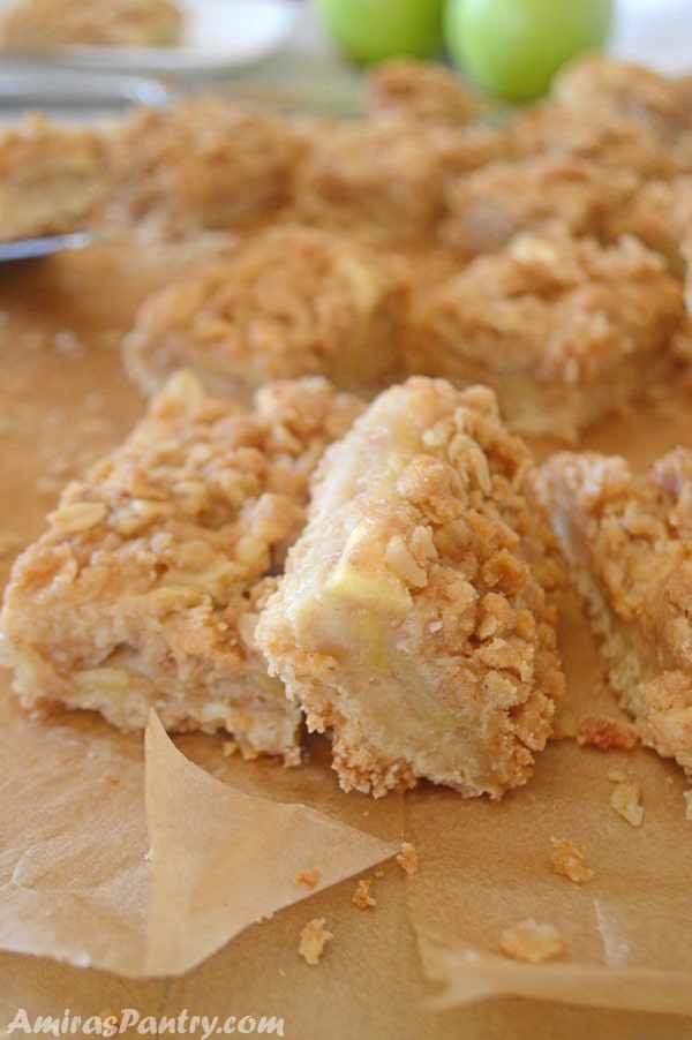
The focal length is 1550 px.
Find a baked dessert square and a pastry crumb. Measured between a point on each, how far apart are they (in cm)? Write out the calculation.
Baked dessert square: pixel (421, 598), depth ~ 21.7 cm
Pastry crumb: pixel (532, 941), depth ~ 20.9 cm
Difference in the image plane ~ 4.8 cm
Depth difference = 21.7 - 20.9 = 0.8 cm
Distance = sqrt(difference in the image plane**2 + depth difference**2) = sqrt(4.8**2 + 0.8**2) = 4.9 cm
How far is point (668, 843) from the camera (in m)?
0.226
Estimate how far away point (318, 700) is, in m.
0.225
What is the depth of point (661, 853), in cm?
22.4
